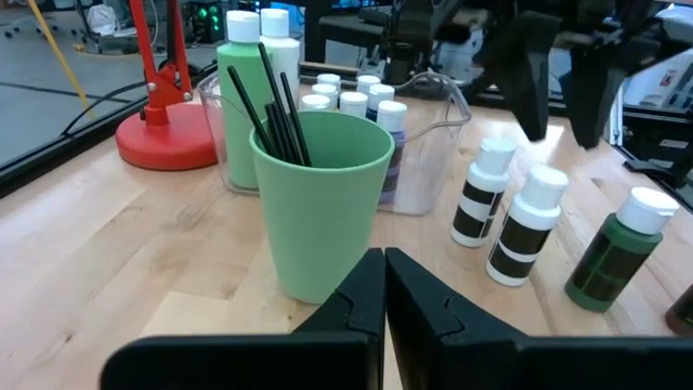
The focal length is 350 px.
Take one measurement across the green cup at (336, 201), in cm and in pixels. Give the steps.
Actual span ≈ 7.3 cm
Endpoints: (264, 216), (379, 193)
Apparent span = sqrt((379 - 264)^2 + (216 - 193)^2) = 117 px
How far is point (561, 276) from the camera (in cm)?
30.7
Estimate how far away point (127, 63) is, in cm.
342.9
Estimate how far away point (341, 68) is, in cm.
75.7
